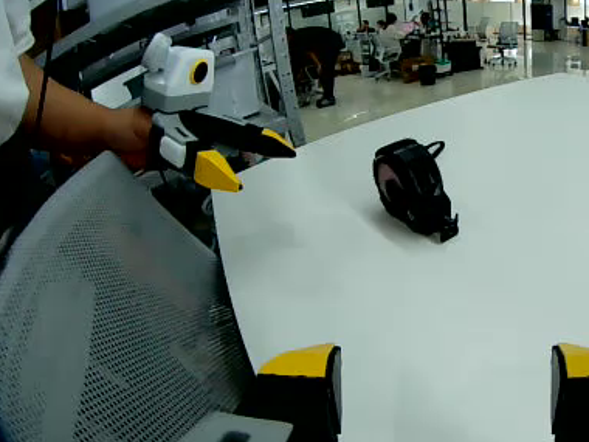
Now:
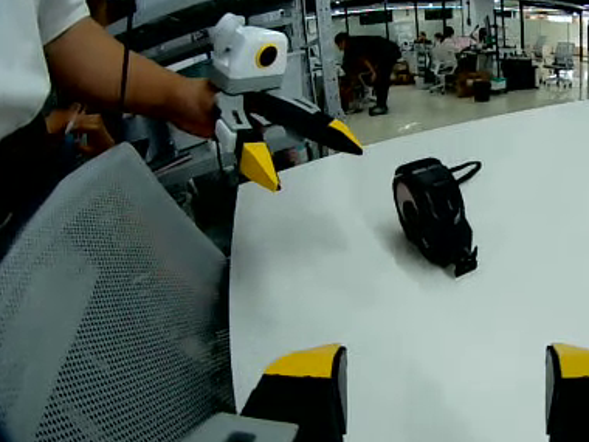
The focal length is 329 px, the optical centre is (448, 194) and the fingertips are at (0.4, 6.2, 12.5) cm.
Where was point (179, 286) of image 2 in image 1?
[177, 290]
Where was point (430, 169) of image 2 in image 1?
[408, 149]
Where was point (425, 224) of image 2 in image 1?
[409, 198]
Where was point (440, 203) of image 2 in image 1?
[423, 178]
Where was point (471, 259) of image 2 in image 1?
[454, 226]
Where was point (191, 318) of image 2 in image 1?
[194, 320]
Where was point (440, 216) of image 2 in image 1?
[423, 189]
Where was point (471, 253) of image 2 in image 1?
[453, 220]
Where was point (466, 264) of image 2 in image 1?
[449, 231]
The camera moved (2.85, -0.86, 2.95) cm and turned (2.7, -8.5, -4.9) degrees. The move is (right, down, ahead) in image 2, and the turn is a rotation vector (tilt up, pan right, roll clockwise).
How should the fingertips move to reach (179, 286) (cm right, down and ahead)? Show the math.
Match in image 1: (177, 290)
Lens distortion: too large to triangulate
Depth by eye ~ 21.8 cm
Right of the camera ~ -24.8 cm
Down from the camera ~ 8.5 cm
Offset = (right, down, depth) - fingertips = (-24.8, 8.5, 21.8) - (0.4, 6.2, 12.5) = (-25.2, 2.3, 9.3) cm
Would closing now pinch that exact spot? no
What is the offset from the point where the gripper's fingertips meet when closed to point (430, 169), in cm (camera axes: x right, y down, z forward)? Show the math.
Match in image 1: (408, 149)
Lens distortion: small
With the camera's turn undone = (408, 149) rotated by (-2.7, 8.5, 4.9) degrees = (460, 164)
Parallax in x = 460 - 430 = 30 px
Pixels from centre = 460 - 448 = 12 px
Depth = (focal length * move right - pixels from centre * move ahead) / parallax = (329 * 2.85 - 12 * 2.95) / 30 = (937.65 - 35.4) / 30 = 902.25 / 30 = 30.1 cm
Right of the camera = (x - centre x) * depth / focal length = (430 - 448) * 30.1 / 329 = -1.6 cm
Down from the camera = (y - centre y) * depth / focal length = (169 - 194) * 30.1 / 329 = -2.3 cm
Offset = (right, down, depth) - fingertips = (-1.6, -2.3, 30.1) - (0.4, 6.2, 12.5) = (-2.0, -8.5, 17.6) cm
Would closing now pinch that exact spot? no
